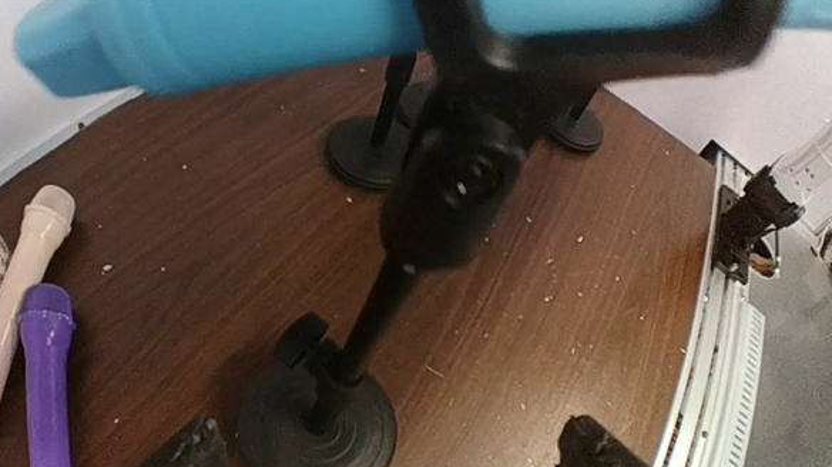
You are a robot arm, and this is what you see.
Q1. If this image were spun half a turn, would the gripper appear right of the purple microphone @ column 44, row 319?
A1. No

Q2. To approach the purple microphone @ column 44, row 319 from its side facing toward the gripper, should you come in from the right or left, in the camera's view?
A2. Right

